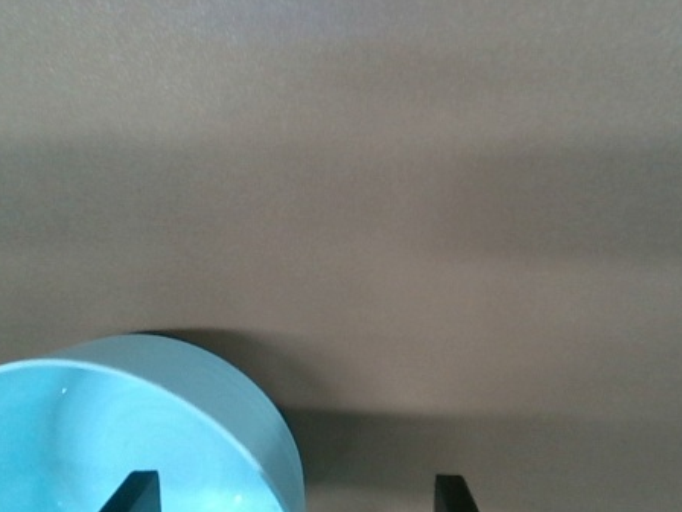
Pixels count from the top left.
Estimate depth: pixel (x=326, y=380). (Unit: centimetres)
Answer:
18.3
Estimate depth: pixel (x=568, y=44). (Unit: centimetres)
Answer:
14.9
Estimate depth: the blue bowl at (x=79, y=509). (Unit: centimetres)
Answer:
20.2
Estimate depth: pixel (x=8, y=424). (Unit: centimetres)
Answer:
18.0
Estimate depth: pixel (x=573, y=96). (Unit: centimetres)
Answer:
15.2
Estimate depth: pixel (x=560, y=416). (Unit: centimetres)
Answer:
17.4
